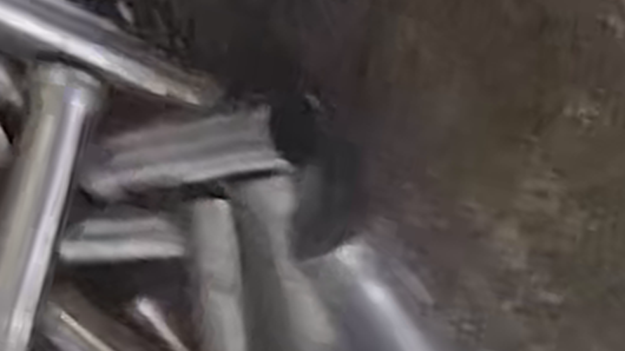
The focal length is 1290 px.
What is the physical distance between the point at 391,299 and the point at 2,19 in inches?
12.22

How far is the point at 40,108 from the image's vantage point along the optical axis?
0.833 meters

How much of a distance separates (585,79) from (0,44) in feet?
1.341

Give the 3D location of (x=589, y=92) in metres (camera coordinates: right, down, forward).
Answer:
(0.126, -0.038, 0.600)

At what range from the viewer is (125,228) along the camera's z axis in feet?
2.806

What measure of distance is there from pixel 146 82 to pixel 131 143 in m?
0.053

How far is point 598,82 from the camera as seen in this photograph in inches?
23.55

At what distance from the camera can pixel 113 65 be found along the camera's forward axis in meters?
0.829

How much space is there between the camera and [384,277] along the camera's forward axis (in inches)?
28.88

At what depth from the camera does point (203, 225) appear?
0.809 m

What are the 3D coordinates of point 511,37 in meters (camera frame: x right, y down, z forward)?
(0.090, -0.063, 0.597)

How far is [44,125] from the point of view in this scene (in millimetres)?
828

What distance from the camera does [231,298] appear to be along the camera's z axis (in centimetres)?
79.7

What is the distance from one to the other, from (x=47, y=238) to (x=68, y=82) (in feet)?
0.342

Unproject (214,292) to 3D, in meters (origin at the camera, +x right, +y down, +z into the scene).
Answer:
(-0.061, 0.072, 0.801)

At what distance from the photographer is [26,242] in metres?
0.794
